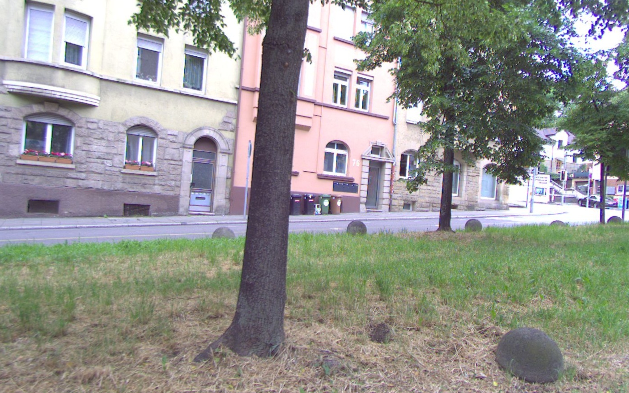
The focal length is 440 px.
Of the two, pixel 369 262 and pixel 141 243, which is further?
pixel 141 243

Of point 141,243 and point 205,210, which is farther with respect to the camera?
point 205,210

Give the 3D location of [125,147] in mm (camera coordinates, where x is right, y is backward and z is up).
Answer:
(-7430, -17172, 1848)

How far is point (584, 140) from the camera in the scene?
571 inches

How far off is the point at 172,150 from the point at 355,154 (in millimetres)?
9093

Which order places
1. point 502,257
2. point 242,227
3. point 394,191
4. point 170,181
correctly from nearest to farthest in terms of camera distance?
point 242,227 → point 502,257 → point 170,181 → point 394,191

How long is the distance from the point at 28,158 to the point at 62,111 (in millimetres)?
1920

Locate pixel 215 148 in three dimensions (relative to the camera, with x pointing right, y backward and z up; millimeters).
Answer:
(-4199, -18486, 1937)

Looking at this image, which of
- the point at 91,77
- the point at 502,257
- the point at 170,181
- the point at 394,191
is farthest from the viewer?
the point at 394,191

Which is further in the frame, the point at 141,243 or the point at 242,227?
the point at 141,243

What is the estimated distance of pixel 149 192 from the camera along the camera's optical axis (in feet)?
55.6

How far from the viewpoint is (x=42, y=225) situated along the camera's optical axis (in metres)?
12.9

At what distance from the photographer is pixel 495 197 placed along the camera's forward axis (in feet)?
92.6

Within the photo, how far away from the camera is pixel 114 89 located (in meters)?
16.3

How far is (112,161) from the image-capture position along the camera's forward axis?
16330mm

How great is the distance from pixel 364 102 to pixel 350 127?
5.48ft

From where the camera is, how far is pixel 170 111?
17373mm

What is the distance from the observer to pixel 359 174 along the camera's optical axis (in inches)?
884

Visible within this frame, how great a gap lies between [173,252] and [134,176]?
11.3 m

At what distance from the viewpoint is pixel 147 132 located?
57.2ft

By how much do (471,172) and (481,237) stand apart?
1877 centimetres

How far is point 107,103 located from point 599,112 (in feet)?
57.0

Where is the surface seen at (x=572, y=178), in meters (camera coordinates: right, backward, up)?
(37.80, -65.49, 2.58)
